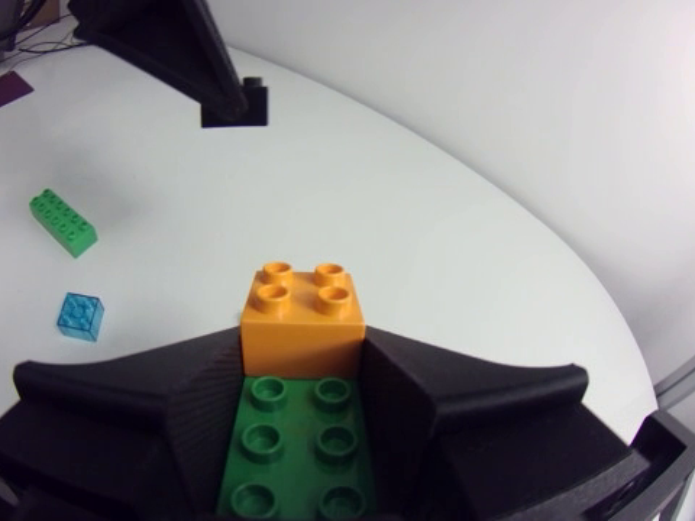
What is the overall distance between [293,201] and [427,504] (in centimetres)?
36.1

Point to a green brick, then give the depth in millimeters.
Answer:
(296, 443), 73 millimeters

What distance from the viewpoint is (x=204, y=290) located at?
265mm

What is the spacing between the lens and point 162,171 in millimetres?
337

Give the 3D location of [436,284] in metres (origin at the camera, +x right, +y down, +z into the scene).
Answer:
(0.103, 0.028, 0.373)

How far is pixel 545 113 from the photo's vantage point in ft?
1.666

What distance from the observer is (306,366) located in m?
0.089

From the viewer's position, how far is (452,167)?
0.602 metres

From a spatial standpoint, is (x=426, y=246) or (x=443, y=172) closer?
(x=426, y=246)

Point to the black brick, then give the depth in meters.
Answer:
(257,110), 0.132 meters

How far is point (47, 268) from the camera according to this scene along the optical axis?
0.207 meters

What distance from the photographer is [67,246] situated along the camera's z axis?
0.722 ft

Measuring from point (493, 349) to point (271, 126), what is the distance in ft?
1.450

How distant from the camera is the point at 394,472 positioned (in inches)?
2.18

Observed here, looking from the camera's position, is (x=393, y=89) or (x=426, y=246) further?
(x=393, y=89)

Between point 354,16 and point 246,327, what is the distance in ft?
2.353

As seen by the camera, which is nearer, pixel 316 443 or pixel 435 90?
pixel 316 443

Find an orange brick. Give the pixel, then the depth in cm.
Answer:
(306, 307), 9.0 cm

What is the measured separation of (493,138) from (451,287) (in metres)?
0.392

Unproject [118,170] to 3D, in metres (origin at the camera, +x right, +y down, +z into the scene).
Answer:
(-0.270, -0.107, 0.312)
